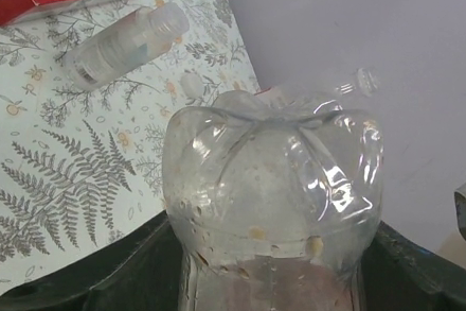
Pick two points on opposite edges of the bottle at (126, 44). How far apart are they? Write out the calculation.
Actual size ≈ 3.8 cm
Edge pixels: (115, 24), (139, 66)
Size in pixels = √((139 − 115)² + (66 − 24)²) = 48 px
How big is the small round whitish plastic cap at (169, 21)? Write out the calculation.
Actual size ≈ 2.5 cm
Edge pixels: (161, 7), (177, 36)
Size in pixels = √((177 − 161)² + (36 − 7)²) = 33 px
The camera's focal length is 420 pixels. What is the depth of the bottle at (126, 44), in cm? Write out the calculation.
Depth = focal length × actual size / size in pixels = 420 × 3.8 / 48 = 33.2 cm
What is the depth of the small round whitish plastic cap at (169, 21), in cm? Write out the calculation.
Depth = focal length × actual size / size in pixels = 420 × 2.5 / 33 = 31.8 cm
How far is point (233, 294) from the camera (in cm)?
11.3
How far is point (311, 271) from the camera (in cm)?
11.0
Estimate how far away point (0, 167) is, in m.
0.292
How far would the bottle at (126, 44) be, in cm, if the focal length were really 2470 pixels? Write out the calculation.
Depth = focal length × actual size / size in pixels = 2470 × 3.8 / 48 = 195.5 cm
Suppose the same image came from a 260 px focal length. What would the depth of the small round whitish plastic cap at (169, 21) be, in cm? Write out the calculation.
Depth = focal length × actual size / size in pixels = 260 × 2.5 / 33 = 19.7 cm
